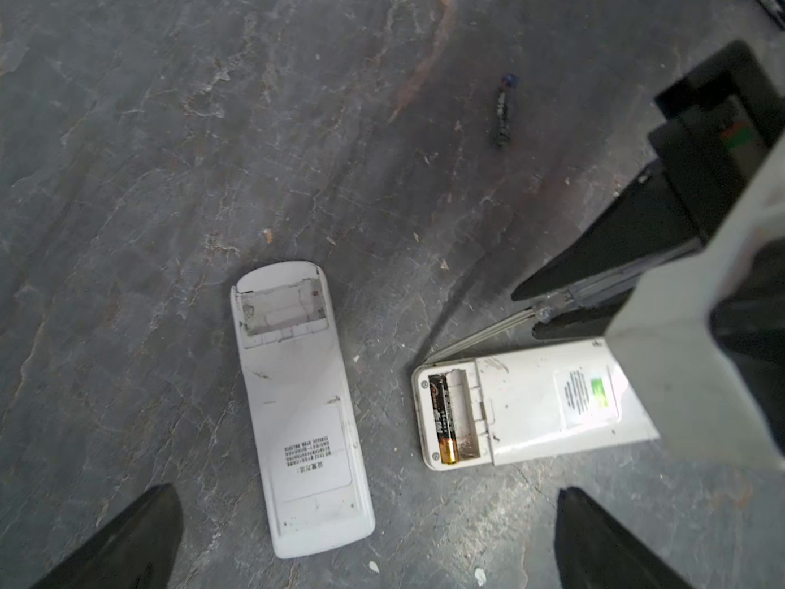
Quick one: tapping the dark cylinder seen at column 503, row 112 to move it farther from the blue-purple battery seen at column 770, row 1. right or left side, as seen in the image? Right
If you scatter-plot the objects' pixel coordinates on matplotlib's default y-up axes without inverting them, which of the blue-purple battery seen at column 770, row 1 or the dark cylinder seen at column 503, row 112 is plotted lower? The blue-purple battery
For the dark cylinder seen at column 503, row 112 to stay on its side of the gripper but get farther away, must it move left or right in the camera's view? Right
